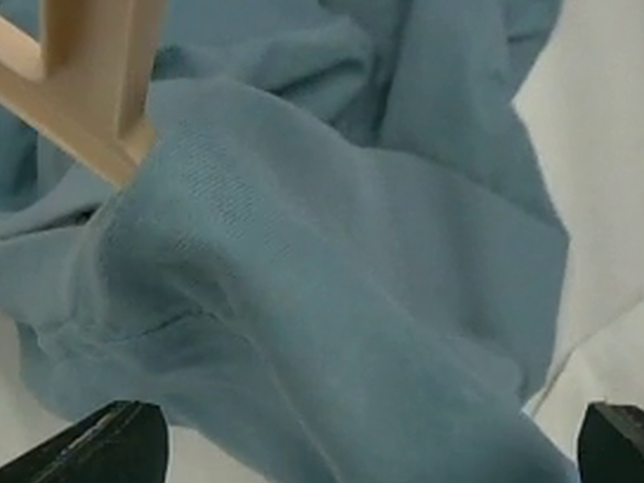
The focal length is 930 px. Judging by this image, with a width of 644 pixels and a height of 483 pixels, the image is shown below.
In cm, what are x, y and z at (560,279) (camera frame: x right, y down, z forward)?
(12.8, 2.0, 49.4)

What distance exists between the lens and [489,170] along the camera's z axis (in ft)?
1.570

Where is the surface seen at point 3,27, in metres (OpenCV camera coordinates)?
(-0.050, -0.034, 0.151)

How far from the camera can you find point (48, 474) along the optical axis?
0.349 ft

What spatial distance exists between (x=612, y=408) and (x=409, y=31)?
1.194 feet

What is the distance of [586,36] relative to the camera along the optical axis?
534 mm

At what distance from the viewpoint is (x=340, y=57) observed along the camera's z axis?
464 millimetres

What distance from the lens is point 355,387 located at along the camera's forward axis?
0.142 m

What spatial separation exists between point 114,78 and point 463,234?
35.3cm

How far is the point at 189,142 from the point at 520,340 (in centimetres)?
36.8

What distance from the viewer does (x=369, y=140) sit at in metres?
0.472

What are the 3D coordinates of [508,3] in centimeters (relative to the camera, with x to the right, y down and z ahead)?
(10.3, -13.0, 51.3)

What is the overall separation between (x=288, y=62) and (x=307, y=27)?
0.108ft

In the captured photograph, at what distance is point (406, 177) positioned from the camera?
1.521 ft

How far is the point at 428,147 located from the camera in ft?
1.546

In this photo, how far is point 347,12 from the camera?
0.482 m
